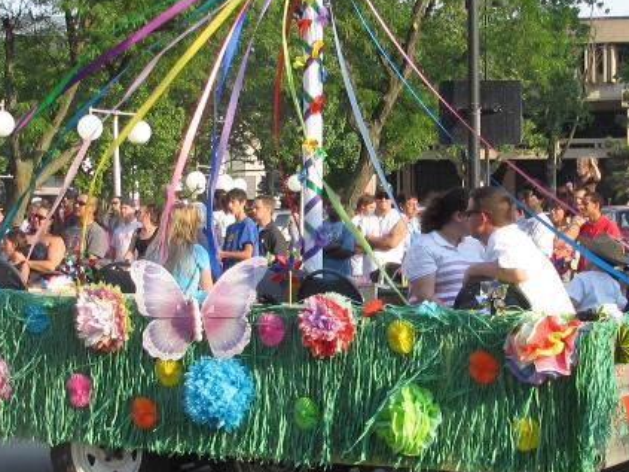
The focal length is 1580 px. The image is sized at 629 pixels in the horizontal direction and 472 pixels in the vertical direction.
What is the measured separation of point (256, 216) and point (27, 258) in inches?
177

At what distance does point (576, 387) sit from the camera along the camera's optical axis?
7335 mm

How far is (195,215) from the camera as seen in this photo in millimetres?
9725

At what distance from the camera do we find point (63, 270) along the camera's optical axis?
40.5 feet

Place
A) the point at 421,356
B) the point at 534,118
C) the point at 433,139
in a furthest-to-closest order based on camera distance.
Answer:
the point at 534,118 > the point at 433,139 > the point at 421,356

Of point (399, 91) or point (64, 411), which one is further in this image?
point (399, 91)

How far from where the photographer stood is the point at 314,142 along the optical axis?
12.0 m

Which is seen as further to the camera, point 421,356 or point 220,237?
point 220,237

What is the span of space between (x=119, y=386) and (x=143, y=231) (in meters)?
8.81

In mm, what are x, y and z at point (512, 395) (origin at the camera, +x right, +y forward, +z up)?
(938, 7518, -754)

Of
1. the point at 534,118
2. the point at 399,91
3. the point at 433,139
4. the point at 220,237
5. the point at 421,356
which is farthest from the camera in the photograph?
the point at 534,118

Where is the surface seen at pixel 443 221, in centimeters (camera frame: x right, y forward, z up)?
(73, 889, 8)

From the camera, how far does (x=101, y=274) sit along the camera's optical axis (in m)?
9.36

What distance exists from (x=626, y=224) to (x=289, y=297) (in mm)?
23860

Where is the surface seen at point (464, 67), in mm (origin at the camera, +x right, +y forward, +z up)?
(3413, 35814, 3818)

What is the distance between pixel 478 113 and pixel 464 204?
9.87 m

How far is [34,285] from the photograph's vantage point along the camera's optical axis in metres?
13.6

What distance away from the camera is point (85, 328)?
27.5ft

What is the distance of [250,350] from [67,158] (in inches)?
926

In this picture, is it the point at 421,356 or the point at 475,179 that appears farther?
the point at 475,179

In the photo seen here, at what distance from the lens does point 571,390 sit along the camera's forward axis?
24.2ft

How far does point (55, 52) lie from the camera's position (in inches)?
1356

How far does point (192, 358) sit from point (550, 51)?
25205 millimetres
